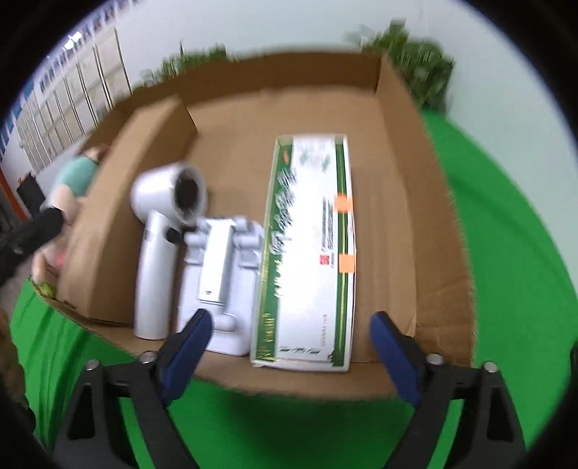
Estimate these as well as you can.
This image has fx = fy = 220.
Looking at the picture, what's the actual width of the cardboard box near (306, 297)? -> 2.5 inches
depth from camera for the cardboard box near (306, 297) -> 5.6 inches
